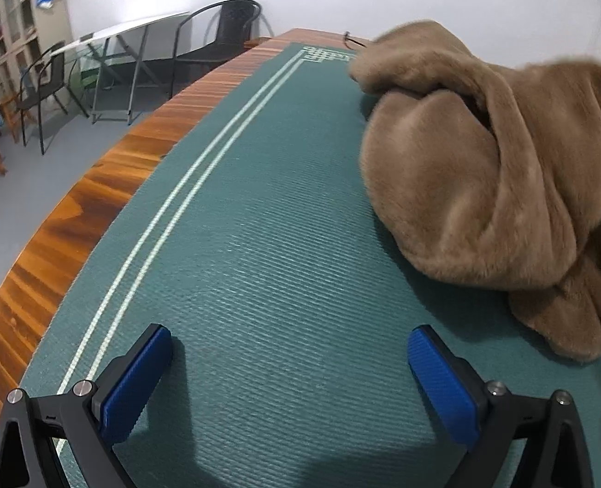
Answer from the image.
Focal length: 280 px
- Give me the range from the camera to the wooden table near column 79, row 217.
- 13.7 centimeters.
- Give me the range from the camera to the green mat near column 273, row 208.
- 15.3 centimeters.
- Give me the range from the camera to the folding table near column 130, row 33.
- 128.3 centimeters.
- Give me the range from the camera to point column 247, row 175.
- 16.8 centimeters.
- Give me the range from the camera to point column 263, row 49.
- 34.1 centimeters.
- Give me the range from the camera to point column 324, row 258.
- 13.8 centimeters.
